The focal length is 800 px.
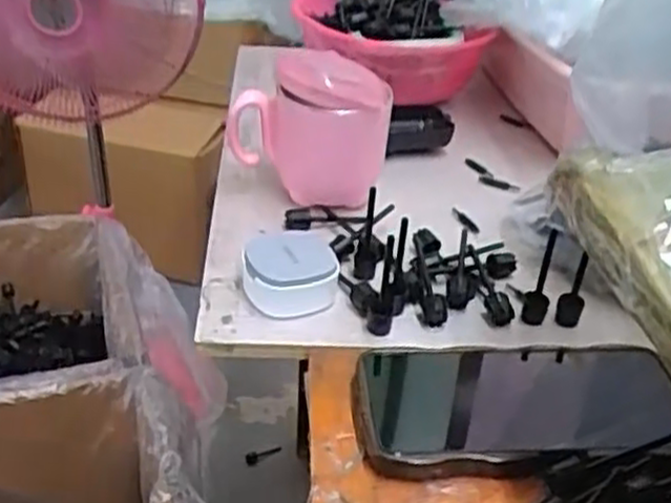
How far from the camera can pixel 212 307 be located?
0.470 m

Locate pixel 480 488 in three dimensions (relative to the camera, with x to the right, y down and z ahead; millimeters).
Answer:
(66, 108, 363)

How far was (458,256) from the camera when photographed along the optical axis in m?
0.509

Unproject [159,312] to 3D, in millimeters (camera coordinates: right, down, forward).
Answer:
(-240, 83, 1079)

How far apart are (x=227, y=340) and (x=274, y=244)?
73 mm

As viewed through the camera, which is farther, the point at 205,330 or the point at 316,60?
the point at 316,60

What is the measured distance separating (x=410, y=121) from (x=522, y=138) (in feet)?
0.372

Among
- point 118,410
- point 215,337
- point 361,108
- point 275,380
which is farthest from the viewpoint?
point 275,380

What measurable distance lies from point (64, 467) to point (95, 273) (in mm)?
315

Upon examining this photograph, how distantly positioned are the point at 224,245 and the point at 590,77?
24.6cm

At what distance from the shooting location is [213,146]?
1.540 metres

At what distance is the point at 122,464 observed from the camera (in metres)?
0.783

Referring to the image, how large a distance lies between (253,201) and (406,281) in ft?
0.490

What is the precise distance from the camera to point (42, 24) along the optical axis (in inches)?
37.71

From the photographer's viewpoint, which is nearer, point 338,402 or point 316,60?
point 338,402

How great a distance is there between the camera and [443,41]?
0.669m

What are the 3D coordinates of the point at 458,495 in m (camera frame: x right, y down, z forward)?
(0.055, 0.109, 0.359)

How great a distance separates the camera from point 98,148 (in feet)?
3.707

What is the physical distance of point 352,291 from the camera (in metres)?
0.480

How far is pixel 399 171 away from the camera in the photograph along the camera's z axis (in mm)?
619

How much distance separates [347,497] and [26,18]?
31.54 inches

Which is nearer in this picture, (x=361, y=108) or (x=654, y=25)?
(x=654, y=25)

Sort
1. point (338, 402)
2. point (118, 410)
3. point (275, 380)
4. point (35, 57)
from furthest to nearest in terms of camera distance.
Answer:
point (275, 380) > point (35, 57) > point (118, 410) > point (338, 402)
